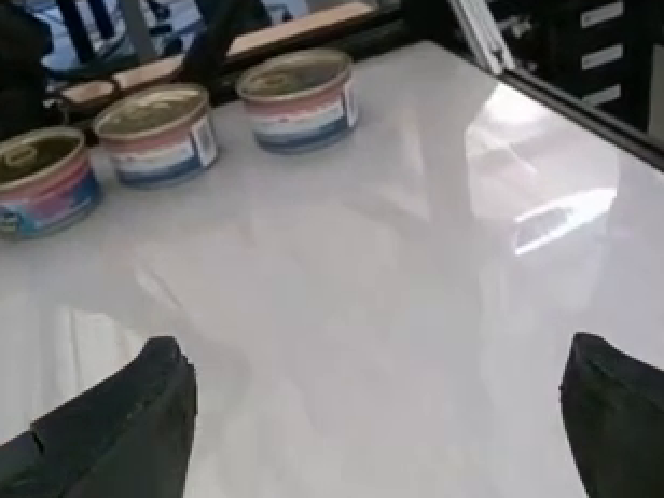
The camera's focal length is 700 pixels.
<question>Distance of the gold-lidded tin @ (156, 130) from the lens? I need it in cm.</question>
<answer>48.0 cm</answer>
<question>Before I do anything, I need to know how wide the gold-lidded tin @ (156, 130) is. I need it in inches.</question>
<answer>3.0 in</answer>
